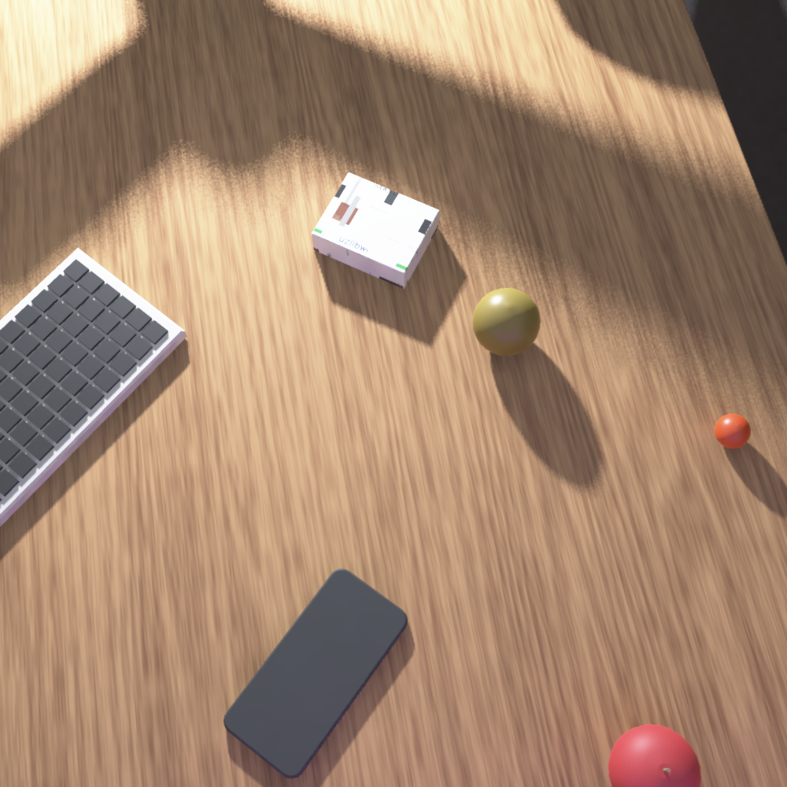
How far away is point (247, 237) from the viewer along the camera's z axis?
35.11 inches

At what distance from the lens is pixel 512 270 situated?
87.9 centimetres

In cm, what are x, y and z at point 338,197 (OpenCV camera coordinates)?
(-4.9, -17.3, 87.4)

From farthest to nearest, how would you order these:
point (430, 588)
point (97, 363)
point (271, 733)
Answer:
point (97, 363) → point (430, 588) → point (271, 733)

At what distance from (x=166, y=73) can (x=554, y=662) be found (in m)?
0.655

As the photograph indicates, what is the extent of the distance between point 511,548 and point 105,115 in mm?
560

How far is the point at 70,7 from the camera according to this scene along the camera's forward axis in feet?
3.261

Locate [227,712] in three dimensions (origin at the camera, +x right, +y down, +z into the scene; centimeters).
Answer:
(-12.3, 23.5, 72.8)

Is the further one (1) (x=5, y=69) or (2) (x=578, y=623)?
(1) (x=5, y=69)

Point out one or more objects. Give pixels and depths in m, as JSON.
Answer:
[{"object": "ball", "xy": [506, 322], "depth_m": 0.799}]

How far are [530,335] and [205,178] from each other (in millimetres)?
341

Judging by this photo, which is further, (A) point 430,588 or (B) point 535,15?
(B) point 535,15

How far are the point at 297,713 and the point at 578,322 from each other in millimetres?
400

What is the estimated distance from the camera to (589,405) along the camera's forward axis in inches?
32.65

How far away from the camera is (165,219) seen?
89.9cm

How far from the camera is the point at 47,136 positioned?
0.934 m

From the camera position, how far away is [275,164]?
922mm

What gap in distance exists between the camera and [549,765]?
0.721 metres
